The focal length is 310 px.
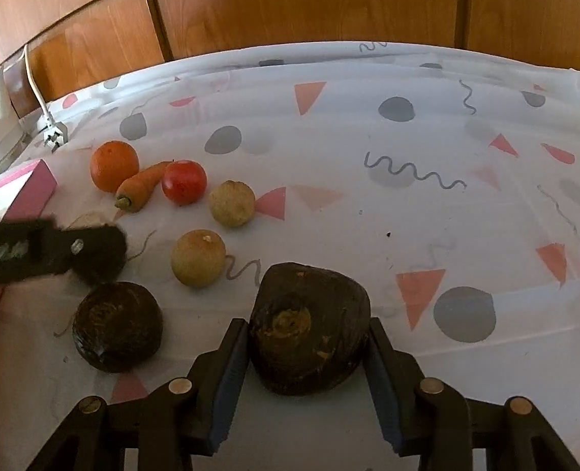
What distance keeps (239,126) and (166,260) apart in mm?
132

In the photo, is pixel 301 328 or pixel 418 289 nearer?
pixel 301 328

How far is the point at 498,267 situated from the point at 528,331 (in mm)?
37

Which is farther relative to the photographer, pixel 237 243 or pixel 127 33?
pixel 127 33

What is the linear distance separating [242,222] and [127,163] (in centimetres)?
10.6

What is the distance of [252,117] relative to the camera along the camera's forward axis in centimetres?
24.2

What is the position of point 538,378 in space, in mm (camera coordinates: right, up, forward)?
(103, -59, 89)

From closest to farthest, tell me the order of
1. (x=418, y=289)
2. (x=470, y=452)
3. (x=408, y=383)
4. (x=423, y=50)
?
1. (x=470, y=452)
2. (x=408, y=383)
3. (x=418, y=289)
4. (x=423, y=50)

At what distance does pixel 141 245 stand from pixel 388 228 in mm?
140

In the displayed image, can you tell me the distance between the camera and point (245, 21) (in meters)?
0.321

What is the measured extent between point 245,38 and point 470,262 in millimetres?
363

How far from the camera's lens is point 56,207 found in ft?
0.684

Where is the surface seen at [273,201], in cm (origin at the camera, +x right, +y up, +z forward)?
(-1.0, 1.9, 18.1)

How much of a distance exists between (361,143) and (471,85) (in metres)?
0.119

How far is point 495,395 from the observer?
91 mm

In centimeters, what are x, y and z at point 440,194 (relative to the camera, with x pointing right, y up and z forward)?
(8.9, 2.5, 16.9)

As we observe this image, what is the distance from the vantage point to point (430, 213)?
0.526 feet

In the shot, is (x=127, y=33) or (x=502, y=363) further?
(x=127, y=33)

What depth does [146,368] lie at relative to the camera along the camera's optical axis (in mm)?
118

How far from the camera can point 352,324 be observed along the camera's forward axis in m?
0.099

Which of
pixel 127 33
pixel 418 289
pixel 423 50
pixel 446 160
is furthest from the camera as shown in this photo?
pixel 127 33

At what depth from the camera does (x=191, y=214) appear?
0.601 feet

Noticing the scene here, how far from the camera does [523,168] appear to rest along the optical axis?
176 millimetres
